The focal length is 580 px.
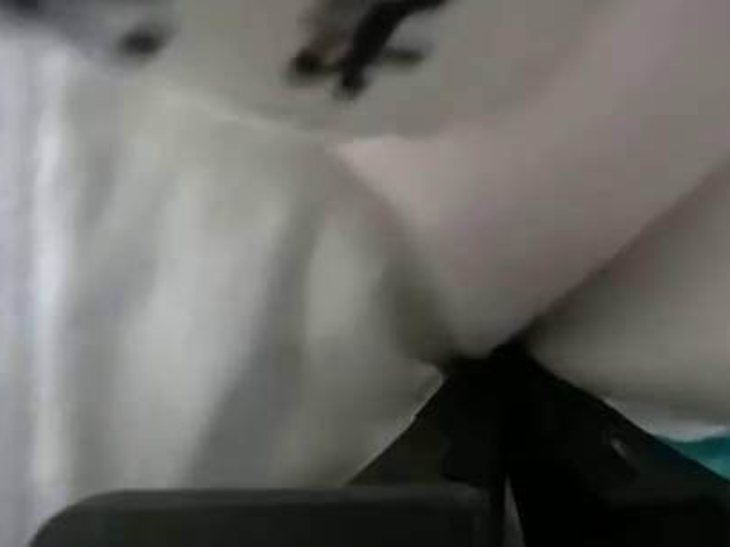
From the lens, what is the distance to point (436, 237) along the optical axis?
0.109 metres

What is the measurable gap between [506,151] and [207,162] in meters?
0.057

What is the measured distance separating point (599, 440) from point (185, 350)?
0.263ft

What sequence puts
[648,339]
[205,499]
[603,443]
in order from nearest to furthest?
[205,499], [603,443], [648,339]

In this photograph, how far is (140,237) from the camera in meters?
0.117

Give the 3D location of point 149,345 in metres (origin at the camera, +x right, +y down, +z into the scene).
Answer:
(-0.041, 0.014, 0.118)

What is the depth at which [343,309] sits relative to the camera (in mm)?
115

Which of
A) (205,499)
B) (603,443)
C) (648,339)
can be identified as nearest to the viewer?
(205,499)

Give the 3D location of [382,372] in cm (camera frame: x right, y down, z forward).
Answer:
(0.4, 1.9, 11.4)

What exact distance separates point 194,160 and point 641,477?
96 millimetres

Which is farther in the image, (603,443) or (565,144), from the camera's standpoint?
(565,144)

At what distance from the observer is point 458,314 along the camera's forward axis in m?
0.108

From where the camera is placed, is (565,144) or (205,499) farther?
(565,144)

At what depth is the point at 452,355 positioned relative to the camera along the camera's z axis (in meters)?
0.110

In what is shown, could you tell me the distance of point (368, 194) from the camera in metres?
0.114

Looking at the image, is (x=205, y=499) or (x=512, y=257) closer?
(x=205, y=499)

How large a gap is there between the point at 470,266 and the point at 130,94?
0.073 m

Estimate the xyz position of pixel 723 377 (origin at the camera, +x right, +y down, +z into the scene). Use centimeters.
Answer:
(6.3, 1.9, 9.5)

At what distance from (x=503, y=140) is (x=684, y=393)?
56mm

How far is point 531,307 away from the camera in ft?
0.349

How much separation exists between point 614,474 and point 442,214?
0.202 feet

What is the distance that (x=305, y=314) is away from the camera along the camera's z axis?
0.116 m

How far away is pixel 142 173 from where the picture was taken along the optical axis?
0.117 m
